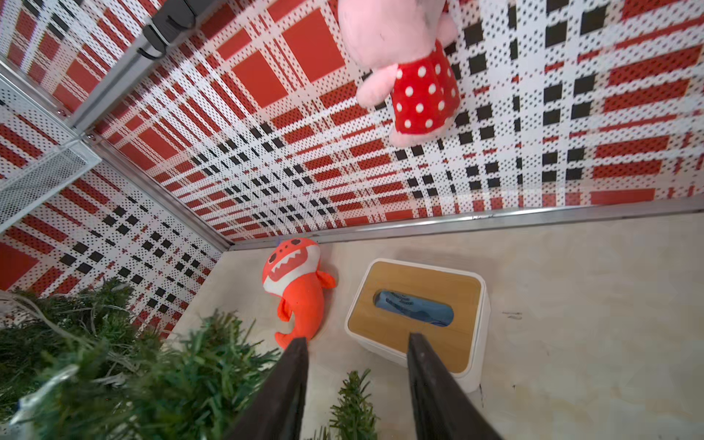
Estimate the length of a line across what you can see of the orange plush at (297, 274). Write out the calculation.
Actual size ≈ 18.0 cm
Edges: (289, 240), (312, 337)
Size in pixels = √((312 − 289)² + (337 − 240)²) = 100 px
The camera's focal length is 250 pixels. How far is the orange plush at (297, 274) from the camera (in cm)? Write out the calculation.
Depth = focal length × actual size / size in pixels = 250 × 18.0 / 100 = 45.0 cm
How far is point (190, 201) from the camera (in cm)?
74.5
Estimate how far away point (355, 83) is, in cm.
37.6
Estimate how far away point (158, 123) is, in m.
0.532
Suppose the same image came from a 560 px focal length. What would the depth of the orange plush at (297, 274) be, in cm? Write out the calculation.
Depth = focal length × actual size / size in pixels = 560 × 18.0 / 100 = 100.8 cm
